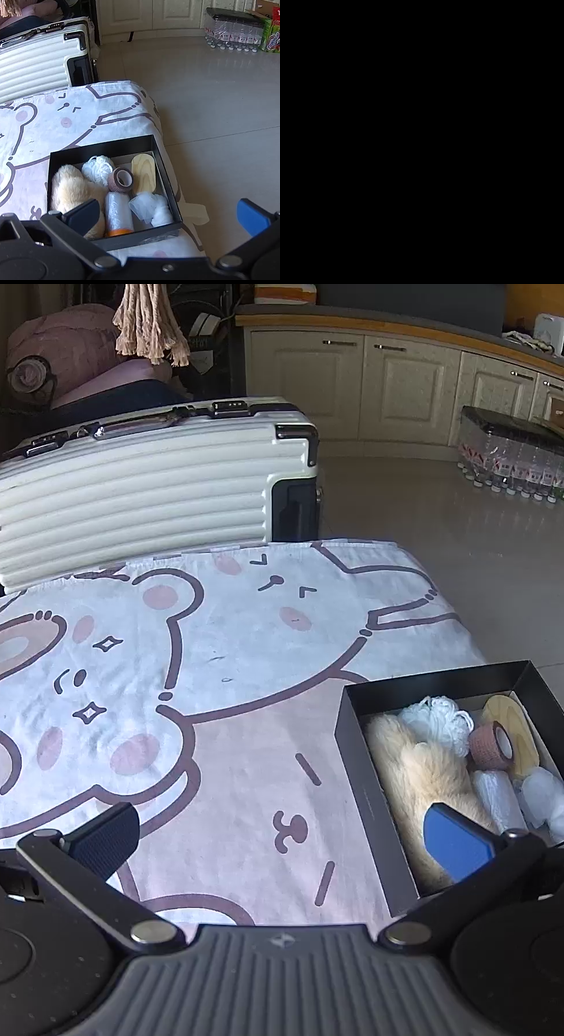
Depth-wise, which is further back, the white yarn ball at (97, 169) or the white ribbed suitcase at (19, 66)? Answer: The white ribbed suitcase is the more distant one.
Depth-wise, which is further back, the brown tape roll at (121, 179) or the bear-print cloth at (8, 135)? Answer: The bear-print cloth is the more distant one.
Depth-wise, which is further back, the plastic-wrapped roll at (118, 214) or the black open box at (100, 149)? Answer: The black open box is the more distant one.
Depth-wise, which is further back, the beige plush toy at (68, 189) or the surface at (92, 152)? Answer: The surface at (92, 152) is the more distant one.
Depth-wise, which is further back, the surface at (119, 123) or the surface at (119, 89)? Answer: The surface at (119, 89) is the more distant one.
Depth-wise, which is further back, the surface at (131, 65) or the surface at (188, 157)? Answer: The surface at (131, 65) is the more distant one.
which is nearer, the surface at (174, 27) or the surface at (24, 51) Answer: The surface at (24, 51).
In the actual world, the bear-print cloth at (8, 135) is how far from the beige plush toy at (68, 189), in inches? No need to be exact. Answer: Roughly 13 inches.
